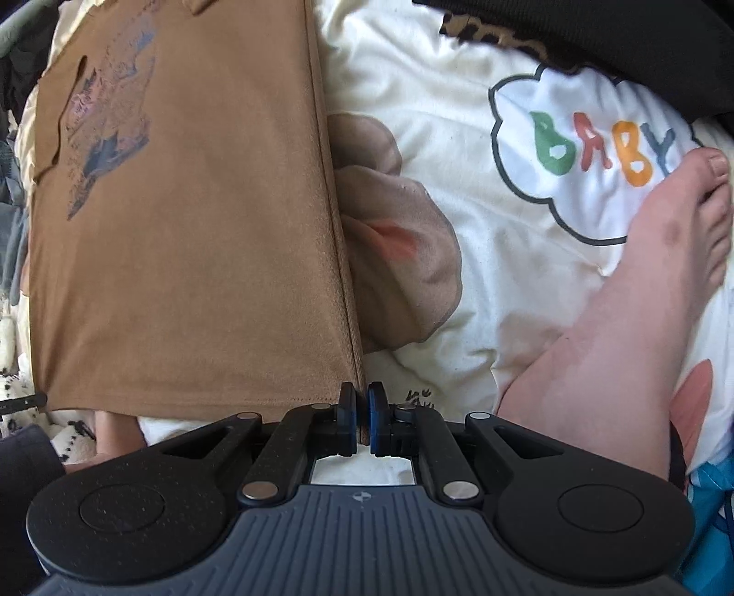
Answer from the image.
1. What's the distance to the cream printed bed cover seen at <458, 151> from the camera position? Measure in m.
0.171 m
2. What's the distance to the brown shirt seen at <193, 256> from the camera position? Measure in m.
0.190 m
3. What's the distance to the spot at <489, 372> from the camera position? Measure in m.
0.193 m
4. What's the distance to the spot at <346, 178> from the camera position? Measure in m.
0.191 m
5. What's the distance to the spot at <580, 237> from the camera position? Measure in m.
0.164 m
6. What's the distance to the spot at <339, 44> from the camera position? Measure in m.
0.181 m
